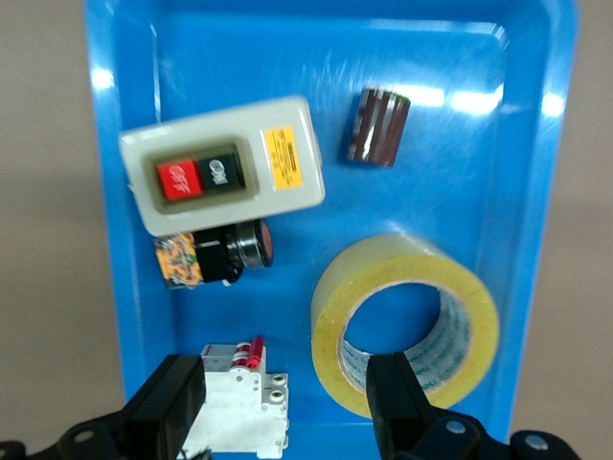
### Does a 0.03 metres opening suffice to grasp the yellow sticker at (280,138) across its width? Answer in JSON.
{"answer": true}

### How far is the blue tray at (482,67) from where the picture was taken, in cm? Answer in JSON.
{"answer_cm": 23}

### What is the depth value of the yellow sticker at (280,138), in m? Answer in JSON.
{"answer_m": 0.19}

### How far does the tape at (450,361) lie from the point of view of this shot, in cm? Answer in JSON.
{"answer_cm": 24}

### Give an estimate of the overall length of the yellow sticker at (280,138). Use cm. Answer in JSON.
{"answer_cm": 3}

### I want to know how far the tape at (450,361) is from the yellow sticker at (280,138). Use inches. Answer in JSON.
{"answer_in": 7}

